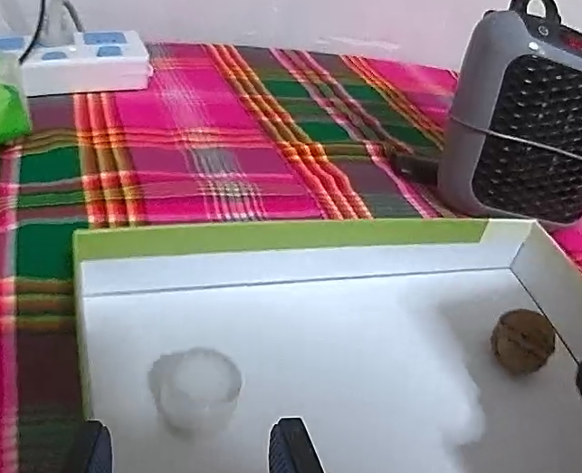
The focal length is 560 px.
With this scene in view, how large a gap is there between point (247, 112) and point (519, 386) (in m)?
0.267

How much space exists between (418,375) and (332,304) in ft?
0.167

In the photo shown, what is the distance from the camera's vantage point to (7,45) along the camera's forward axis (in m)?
0.377

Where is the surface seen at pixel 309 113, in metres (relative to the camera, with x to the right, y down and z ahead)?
(0.016, -0.095, 0.427)

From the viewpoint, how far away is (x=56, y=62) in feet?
1.202

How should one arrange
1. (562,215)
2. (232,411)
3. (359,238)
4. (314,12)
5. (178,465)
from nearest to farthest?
(178,465), (232,411), (359,238), (562,215), (314,12)

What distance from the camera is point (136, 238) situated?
214 mm

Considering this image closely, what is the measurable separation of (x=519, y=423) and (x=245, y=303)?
0.438ft

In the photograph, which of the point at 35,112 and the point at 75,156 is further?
the point at 35,112

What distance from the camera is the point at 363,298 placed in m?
0.261

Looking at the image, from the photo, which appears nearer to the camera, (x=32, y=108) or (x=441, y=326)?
(x=441, y=326)

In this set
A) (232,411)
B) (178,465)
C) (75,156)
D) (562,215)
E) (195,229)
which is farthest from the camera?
(562,215)

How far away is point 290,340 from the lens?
23.0 cm

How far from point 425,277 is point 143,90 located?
25.2 centimetres

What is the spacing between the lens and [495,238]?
28.8 centimetres

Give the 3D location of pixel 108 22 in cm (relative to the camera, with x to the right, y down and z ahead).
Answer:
(-17.0, -21.4, 49.8)

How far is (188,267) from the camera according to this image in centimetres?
23.2

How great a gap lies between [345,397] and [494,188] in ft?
0.583

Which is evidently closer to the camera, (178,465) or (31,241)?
(178,465)

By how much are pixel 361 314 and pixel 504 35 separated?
176 mm

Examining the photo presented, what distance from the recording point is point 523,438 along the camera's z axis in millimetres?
215

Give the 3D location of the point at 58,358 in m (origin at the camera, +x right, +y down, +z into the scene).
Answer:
(-0.088, 0.046, 0.196)

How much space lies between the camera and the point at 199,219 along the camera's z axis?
0.281m
